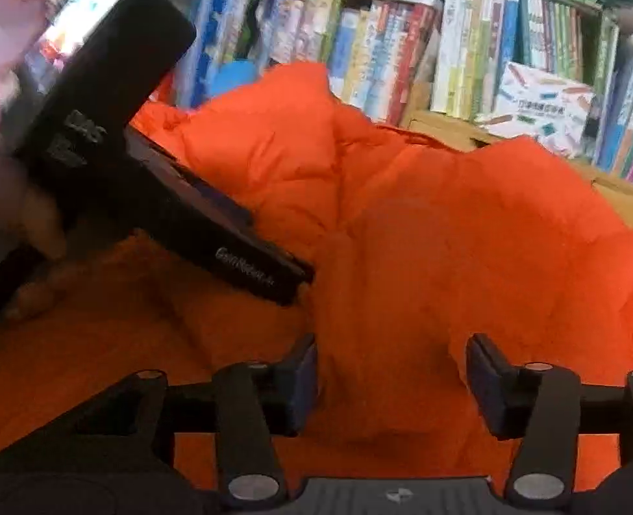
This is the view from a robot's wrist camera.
From the camera's point of view, is the surface at 136,189 or the surface at 621,244 farther away?
Answer: The surface at 621,244.
From the camera's point of view, is the surface at 188,400 or the surface at 247,65 farther away?
Answer: The surface at 247,65.
From the camera's point of view, is the surface at 119,32 or the surface at 358,60 farther away?
Answer: The surface at 358,60.
The surface at 594,301 closer than 20 centimetres to the lens? Return a boolean.
Answer: False
Kindly provide the distance between the surface at 247,65 and the surface at 358,60. Give it in centimeters. Round it.
Answer: Around 16 centimetres.
The surface at 188,400 is how far from the surface at 594,301 in centimeters? Round it.
Answer: Around 30 centimetres.
